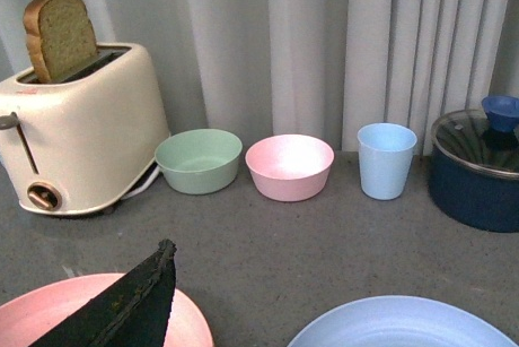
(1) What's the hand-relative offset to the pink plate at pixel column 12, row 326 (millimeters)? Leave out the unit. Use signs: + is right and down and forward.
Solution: -274, +245, +185
